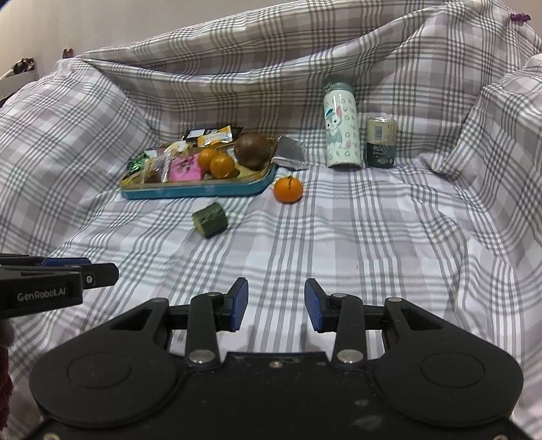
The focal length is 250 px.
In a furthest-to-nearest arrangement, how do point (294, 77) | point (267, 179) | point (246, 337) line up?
1. point (294, 77)
2. point (267, 179)
3. point (246, 337)

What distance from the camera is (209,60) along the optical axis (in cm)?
47.0

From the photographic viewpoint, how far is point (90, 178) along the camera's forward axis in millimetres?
399

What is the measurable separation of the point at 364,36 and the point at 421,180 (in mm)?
284

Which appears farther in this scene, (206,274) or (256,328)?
(206,274)

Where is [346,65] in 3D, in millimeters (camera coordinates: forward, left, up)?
(405, -131, 299)

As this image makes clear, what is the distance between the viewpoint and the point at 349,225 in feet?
1.033

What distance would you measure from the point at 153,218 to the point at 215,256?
0.147 metres

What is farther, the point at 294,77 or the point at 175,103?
the point at 175,103

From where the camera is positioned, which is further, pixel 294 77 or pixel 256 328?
pixel 294 77

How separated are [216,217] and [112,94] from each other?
47.1cm

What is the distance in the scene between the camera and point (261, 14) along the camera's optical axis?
14.39 inches

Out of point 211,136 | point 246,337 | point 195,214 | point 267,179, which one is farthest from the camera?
point 211,136

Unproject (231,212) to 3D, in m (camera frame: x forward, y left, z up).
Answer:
(0.360, 0.067, 0.014)

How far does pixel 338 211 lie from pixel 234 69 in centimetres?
37.3

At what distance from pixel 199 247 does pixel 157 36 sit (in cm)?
49.2

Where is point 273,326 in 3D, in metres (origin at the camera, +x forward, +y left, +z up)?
(0.213, 0.004, -0.093)

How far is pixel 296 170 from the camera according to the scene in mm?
434

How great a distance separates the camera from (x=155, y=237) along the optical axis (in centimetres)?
32.2

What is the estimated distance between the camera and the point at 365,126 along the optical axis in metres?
0.442

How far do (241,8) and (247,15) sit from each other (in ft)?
0.117

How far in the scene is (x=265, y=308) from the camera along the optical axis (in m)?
0.229

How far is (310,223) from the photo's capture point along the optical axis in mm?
321
